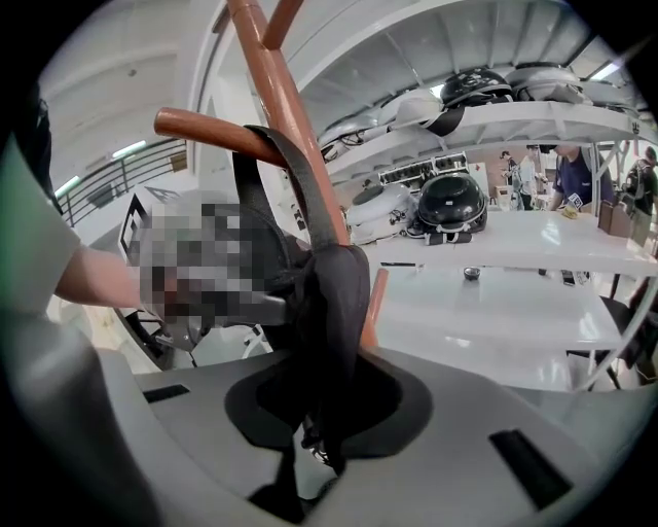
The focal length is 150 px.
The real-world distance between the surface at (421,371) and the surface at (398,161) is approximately 120 centimeters.
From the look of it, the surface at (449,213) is 50 centimeters from the camera.
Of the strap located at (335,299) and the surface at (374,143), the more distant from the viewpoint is the surface at (374,143).
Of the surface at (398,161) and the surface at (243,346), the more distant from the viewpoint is the surface at (243,346).
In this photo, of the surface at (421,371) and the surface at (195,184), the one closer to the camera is the surface at (421,371).
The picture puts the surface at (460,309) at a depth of 68 centimeters.
